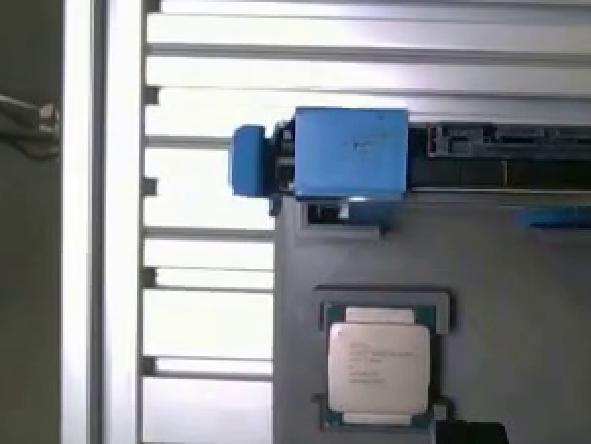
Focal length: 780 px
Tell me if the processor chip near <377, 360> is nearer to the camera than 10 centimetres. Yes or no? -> No
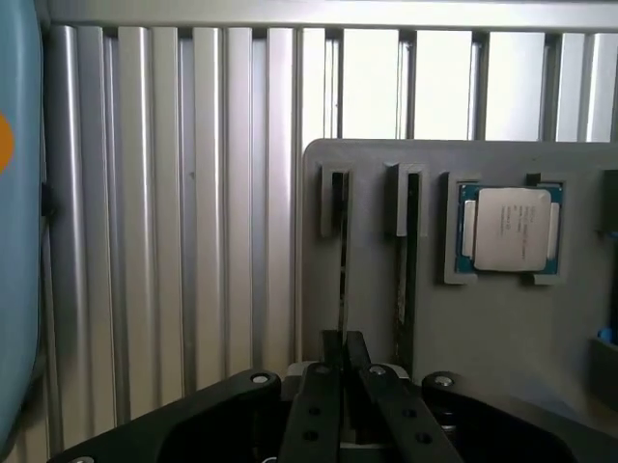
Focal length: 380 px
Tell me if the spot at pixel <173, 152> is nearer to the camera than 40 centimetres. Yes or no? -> Yes
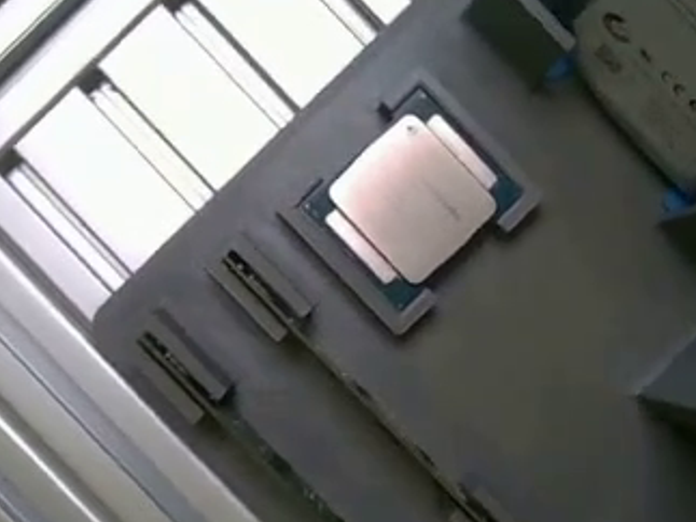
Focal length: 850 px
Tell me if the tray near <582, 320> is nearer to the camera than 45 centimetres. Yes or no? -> Yes
